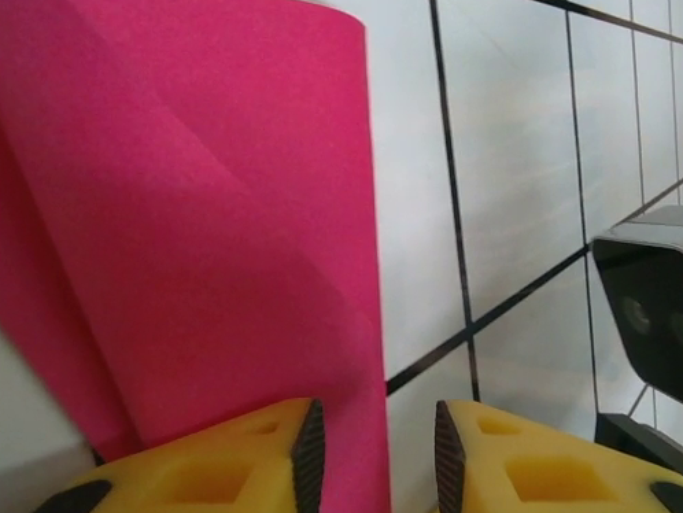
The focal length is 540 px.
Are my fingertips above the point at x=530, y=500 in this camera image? Yes.
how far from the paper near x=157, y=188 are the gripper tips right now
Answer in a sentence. Distance from the claw tips to the paper is estimated at 0.054 m.
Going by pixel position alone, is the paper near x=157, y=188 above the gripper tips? Yes.
